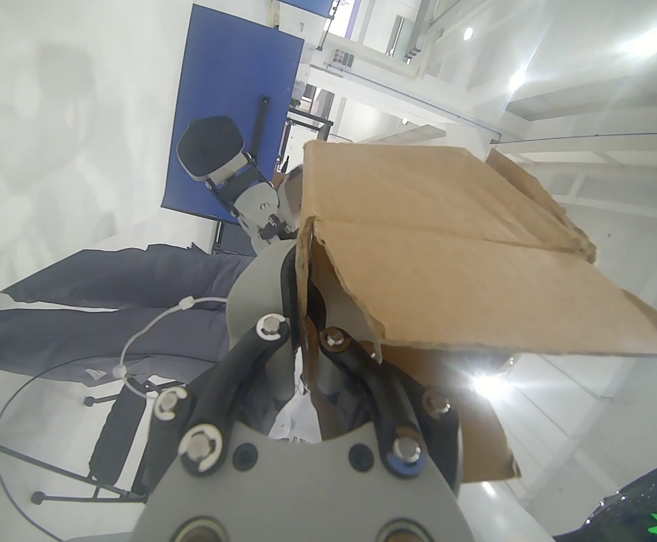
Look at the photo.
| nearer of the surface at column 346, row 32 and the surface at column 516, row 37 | surface at column 516, row 37 |
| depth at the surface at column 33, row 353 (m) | 0.58 |
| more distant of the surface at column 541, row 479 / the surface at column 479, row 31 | surface at column 479, row 31 |
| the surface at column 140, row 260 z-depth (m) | 0.78 |
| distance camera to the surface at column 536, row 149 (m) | 5.09 |
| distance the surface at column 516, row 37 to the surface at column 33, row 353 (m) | 7.03 |
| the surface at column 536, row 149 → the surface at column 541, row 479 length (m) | 5.63 |
